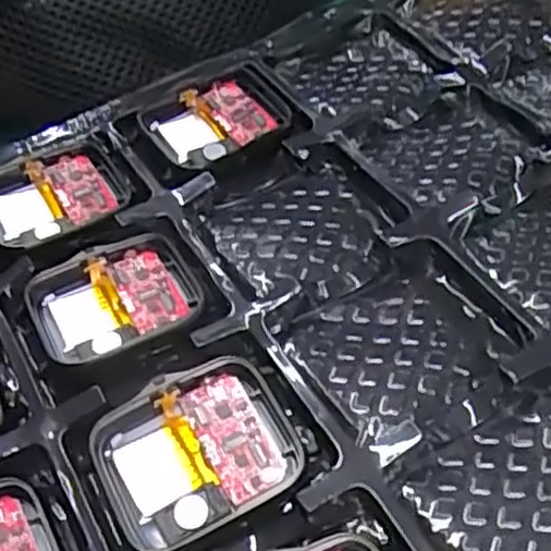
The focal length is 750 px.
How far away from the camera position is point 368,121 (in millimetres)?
240

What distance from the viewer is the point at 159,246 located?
0.208 m

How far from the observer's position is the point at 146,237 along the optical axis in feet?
0.684

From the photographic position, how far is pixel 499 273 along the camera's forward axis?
0.653 feet

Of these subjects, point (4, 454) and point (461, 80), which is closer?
point (4, 454)

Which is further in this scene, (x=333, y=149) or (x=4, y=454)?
(x=333, y=149)

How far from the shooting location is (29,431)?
173 mm

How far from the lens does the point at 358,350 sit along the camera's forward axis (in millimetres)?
186

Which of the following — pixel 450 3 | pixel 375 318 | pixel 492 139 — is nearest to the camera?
pixel 375 318

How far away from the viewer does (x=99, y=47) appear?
296mm

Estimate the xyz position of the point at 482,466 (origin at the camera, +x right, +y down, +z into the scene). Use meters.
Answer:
(0.047, 0.043, 0.167)

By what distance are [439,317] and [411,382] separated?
0.071ft

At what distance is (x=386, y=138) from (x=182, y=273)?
82mm

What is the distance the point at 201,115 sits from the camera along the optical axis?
0.803ft

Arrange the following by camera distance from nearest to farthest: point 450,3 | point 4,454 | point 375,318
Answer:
1. point 4,454
2. point 375,318
3. point 450,3

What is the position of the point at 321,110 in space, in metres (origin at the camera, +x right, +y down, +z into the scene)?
(0.015, -0.053, 0.248)

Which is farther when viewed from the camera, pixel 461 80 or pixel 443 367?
pixel 461 80

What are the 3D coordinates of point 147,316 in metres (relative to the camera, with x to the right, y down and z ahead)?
(-0.033, 0.011, 0.195)

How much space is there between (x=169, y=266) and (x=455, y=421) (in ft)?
0.282

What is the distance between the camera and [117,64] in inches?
11.95

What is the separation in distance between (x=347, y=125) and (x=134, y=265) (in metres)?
0.082

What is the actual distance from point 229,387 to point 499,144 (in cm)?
11.7

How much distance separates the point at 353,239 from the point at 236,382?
61 millimetres
